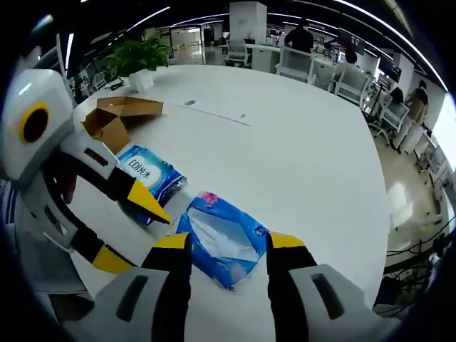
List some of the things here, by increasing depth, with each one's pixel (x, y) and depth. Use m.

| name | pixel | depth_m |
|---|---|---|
| blue wet wipes pack | [228, 243] | 0.158 |
| blue wet wipes pack | [162, 179] | 0.233 |
| white desk | [307, 166] | 0.301 |
| brown cardboard box | [106, 123] | 0.411 |
| white office chair | [294, 64] | 1.429 |
| white desk | [323, 68] | 1.764 |
| white office chair | [237, 54] | 2.504 |

